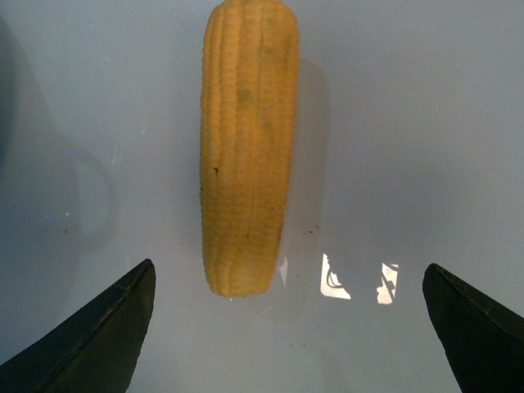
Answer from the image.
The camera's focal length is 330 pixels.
Seen from the camera, the corn at (246,147) lies at a depth of 0.15 meters.
The corn at (246,147) lies to the gripper's left.
